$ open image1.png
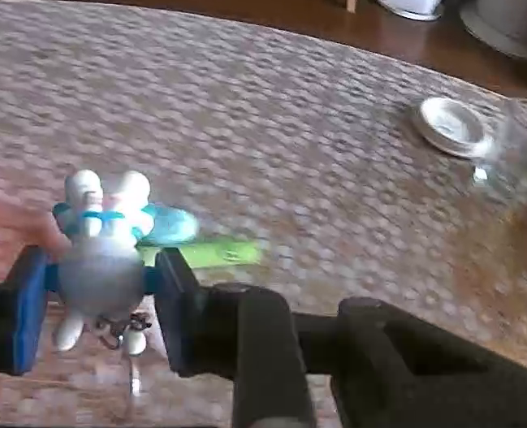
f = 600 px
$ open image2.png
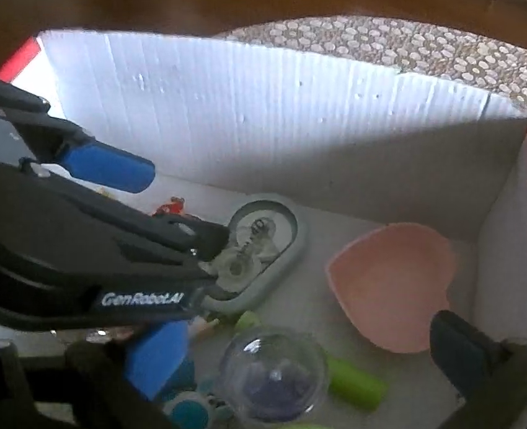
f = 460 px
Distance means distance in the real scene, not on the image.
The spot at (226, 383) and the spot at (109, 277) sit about 7.5 cm from each other.
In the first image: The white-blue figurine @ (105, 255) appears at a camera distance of 13.3 cm.
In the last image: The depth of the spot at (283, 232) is 26.4 cm.
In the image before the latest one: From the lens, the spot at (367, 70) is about 63.1 cm away.
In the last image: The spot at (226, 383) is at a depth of 16.3 cm.
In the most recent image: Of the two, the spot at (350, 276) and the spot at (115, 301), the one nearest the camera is the spot at (115, 301).
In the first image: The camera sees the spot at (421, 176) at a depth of 52.7 cm.
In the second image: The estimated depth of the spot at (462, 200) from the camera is 23.6 cm.
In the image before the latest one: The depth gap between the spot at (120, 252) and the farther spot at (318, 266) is 30.2 cm.
